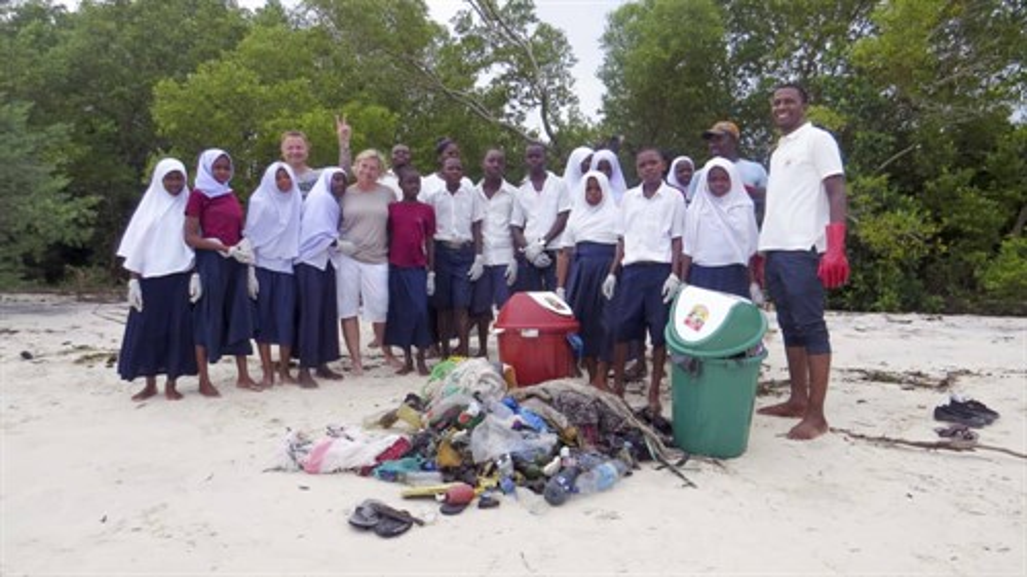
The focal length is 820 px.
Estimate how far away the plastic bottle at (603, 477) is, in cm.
360.2
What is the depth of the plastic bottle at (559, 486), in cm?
347.3
